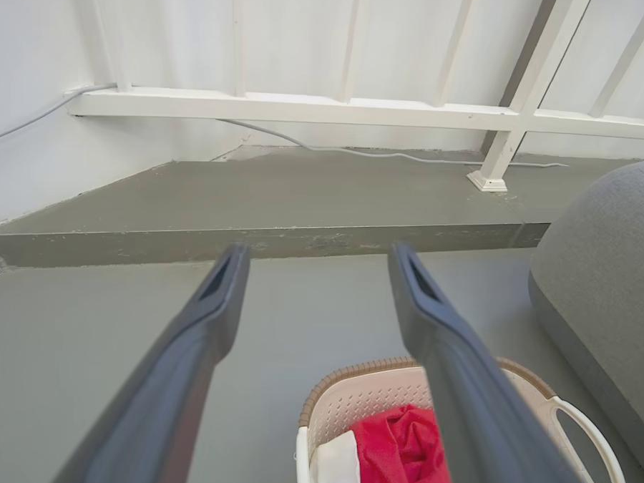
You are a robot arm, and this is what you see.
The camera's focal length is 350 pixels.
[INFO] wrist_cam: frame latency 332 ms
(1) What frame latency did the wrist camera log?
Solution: The wrist camera logged a frame latency of 332 ms.
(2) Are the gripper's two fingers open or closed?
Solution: The gripper's two fingers are open, with a gap between them.
(3) the depth at the low concrete step at x=278, y=205?
Solution: 0.697 m.
(4) What's the spatial distance between the white railing at x=307, y=108 and the low concrete step at x=278, y=205?
Solution: 0.192 m.
(5) Distance from camera: which is greater, the spot at pixel x=516, y=66 or the white railing at x=307, y=108?
Solution: The spot at pixel x=516, y=66.
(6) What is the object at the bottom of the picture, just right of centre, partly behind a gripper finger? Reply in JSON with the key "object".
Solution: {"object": "basket"}
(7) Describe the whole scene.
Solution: A gripper with two grey-blue fingers reaches over a grey floor, where a pale basket holds red and white items that look like cloth. Behind it are a raised grey step, a white railing with a thin cable near it, and white walls. A rounded grey object stands at the right edge.
